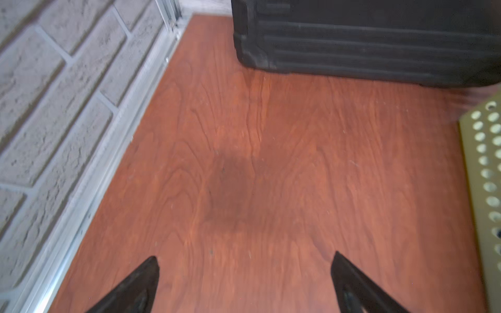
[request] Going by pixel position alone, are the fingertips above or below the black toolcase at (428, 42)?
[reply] below
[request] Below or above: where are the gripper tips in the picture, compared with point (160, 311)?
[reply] above
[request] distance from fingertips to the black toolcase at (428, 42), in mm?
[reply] 304 millimeters
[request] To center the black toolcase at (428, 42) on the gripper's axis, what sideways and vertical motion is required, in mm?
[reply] 217 millimeters right, then 110 millimeters up
